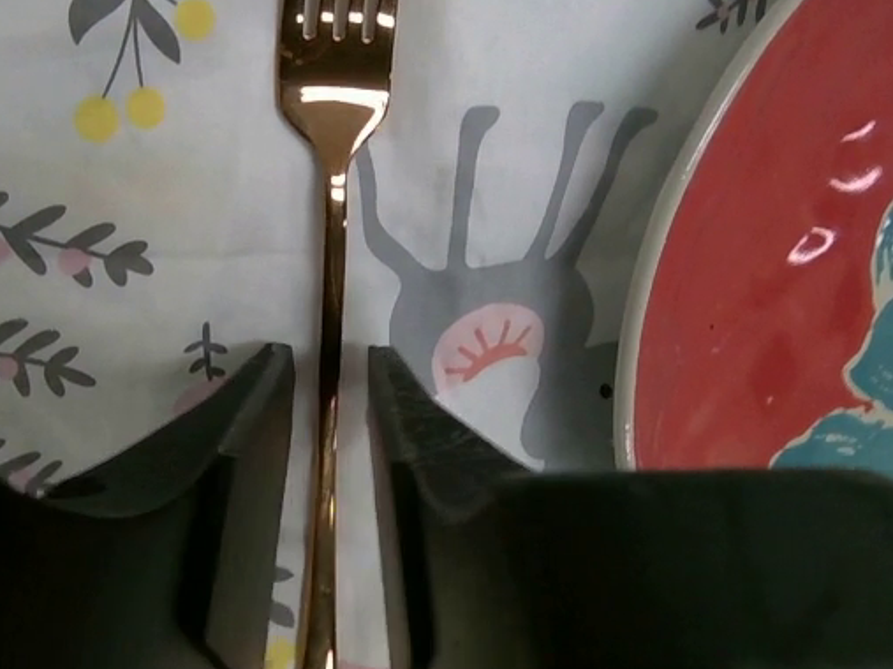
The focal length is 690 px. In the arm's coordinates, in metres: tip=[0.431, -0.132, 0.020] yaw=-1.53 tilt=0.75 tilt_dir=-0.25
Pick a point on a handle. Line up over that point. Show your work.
Handle: at (317, 659)
Spot straight below the gripper: (324, 357)
Error right in the picture ≈ -0.003 m
Error up in the picture ≈ -0.072 m
Picture right, in the arm's axes = (cos(yaw), sin(yaw)) = (cos(-1.53), sin(-1.53)) = (0.041, -0.999)
Picture up, in the arm's axes = (-sin(yaw), cos(yaw)) = (0.999, 0.041)
Move = error right × picture right + error up × picture up = -0.003 × (0.041, -0.999) + (-0.072) × (0.999, 0.041) = (-0.072, 0.000) m
Goal = tip + move = (0.431, -0.132) + (-0.072, 0.000) = (0.359, -0.132) m
Distance to move = √((-0.072)² + 0.000²) = 0.072 m
Lined up before the move (within 0.02 m)? 0.072 ≥ 0.02, so no
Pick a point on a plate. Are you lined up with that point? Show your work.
Plate: at (767, 344)
Spot straight below the gripper: (324, 357)
Error right in the picture ≈ 0.111 m
Error up in the picture ≈ -0.004 m
Picture right, in the arm's axes = (cos(yaw), sin(yaw)) = (cos(-1.53), sin(-1.53)) = (0.041, -0.999)
Picture up, in the arm's axes = (-sin(yaw), cos(yaw)) = (0.999, 0.041)
Move = error right × picture right + error up × picture up = 0.111 × (0.041, -0.999) + (-0.004) × (0.999, 0.041) = (0.001, -0.111) m
Goal = tip + move = (0.431, -0.132) + (0.001, -0.111) = (0.432, -0.243) m
Distance to move = √(0.001² + (-0.111)²) = 0.111 m
Lined up (within 0.02 m)? 0.111 ≥ 0.02, so no
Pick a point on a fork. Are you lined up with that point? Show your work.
Fork: at (333, 60)
Spot straight below the gripper: (324, 357)
Error right in the picture ≈ 0.001 m
Error up in the picture ≈ 0.061 m
Picture right, in the arm's axes = (cos(yaw), sin(yaw)) = (cos(-1.53), sin(-1.53)) = (0.041, -0.999)
Picture up, in the arm's axes = (-sin(yaw), cos(yaw)) = (0.999, 0.041)
Move = error right × picture right + error up × picture up = 0.001 × (0.041, -0.999) + 0.061 × (0.999, 0.041) = (0.061, 0.002) m
Goal = tip + move = (0.431, -0.132) + (0.061, 0.002) = (0.492, -0.130) m
Distance to move = √(0.061² + 0.002²) = 0.061 m
Lined up (within 0.02 m)? 0.061 ≥ 0.02, so no
